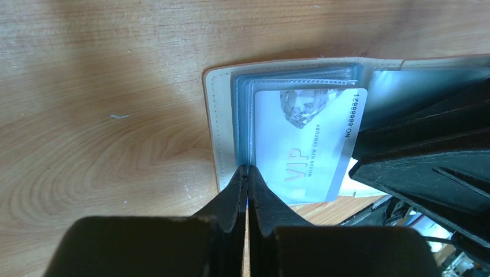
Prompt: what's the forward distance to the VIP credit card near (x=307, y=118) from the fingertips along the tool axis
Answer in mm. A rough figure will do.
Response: 10 mm

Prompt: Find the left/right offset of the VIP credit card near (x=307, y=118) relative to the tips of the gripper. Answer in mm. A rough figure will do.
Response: 31 mm to the right

